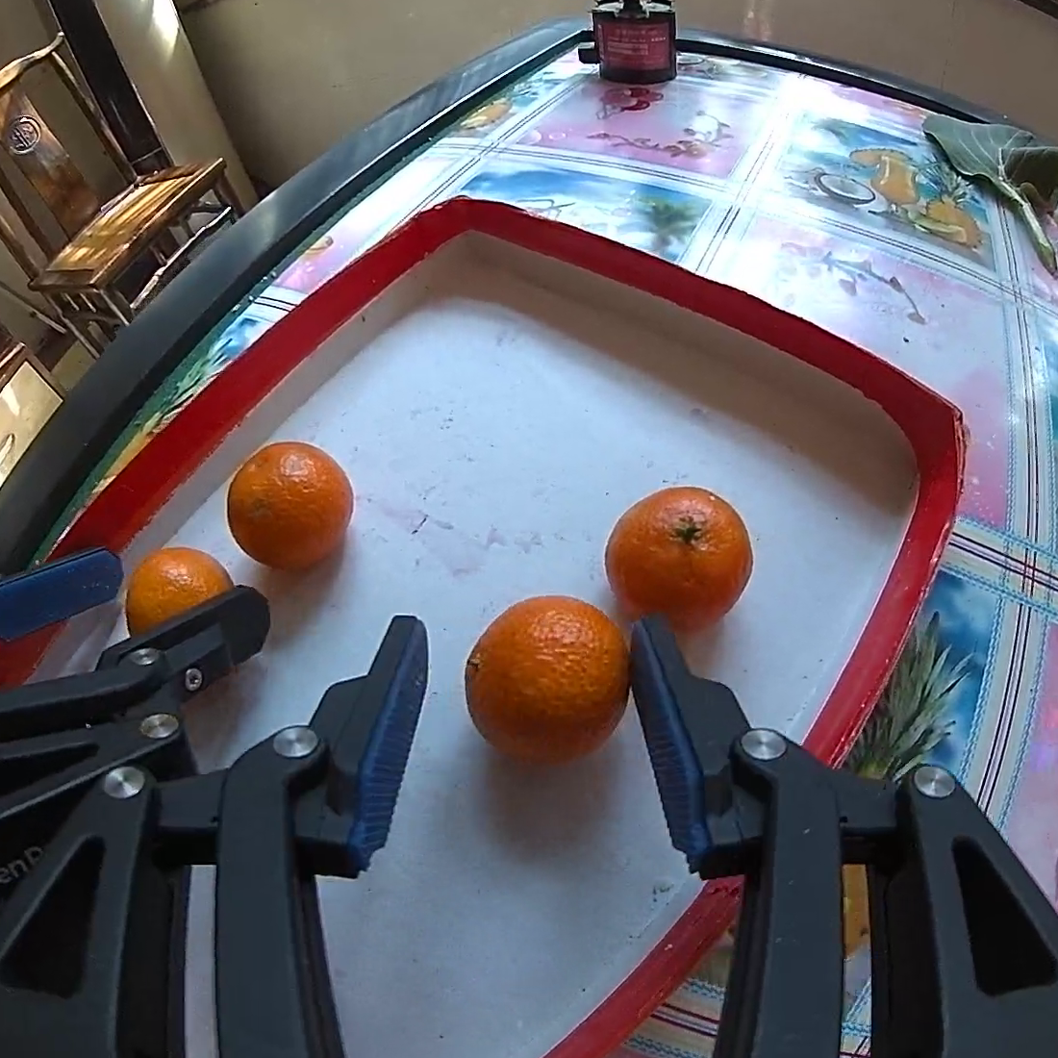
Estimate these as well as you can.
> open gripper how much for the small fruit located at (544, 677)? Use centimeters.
3.1 centimetres
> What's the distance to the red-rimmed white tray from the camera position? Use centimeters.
18.8 centimetres
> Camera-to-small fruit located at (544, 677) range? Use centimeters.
10.1 centimetres
